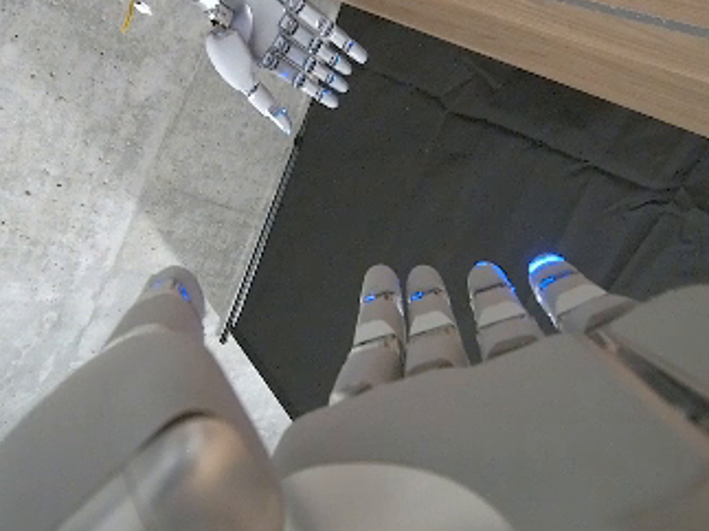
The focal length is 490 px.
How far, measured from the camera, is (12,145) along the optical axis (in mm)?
785

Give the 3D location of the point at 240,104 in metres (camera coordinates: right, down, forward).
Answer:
(-0.263, -0.337, 1.065)

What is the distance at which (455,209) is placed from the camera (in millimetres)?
937

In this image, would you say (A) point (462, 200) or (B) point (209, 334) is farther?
(B) point (209, 334)

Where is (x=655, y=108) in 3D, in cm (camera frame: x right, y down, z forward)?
(36.5, -18.0, 64.2)

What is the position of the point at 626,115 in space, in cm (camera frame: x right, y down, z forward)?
(39.1, -20.4, 75.7)

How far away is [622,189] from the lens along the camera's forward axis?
0.765 m

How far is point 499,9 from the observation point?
23.70 inches

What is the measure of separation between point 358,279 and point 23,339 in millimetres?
741

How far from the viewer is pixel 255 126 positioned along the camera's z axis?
1122mm

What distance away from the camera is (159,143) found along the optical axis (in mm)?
977

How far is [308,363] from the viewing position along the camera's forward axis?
1180mm

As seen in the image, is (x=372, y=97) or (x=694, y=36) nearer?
(x=694, y=36)

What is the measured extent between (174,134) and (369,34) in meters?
0.471

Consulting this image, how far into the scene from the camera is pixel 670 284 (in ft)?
2.402

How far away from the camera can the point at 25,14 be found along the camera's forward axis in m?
0.709

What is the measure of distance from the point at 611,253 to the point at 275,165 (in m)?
0.766

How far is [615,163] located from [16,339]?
45.81 inches

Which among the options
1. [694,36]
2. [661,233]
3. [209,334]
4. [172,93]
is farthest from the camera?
[209,334]

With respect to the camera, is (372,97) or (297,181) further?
(297,181)

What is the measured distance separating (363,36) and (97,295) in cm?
80.5

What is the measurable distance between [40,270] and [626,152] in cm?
107.0

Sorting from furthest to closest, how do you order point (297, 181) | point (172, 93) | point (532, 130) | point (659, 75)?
point (297, 181) → point (172, 93) → point (532, 130) → point (659, 75)
